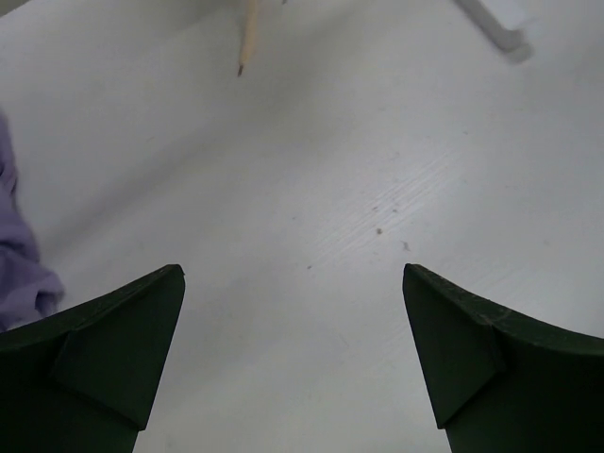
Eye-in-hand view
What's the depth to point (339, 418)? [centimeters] 29 centimeters.
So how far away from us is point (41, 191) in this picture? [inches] 15 inches.
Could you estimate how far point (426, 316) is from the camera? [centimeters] 12 centimeters.
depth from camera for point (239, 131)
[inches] 15 inches.
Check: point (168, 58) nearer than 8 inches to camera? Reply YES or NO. NO.
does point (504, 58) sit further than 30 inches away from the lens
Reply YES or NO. NO.
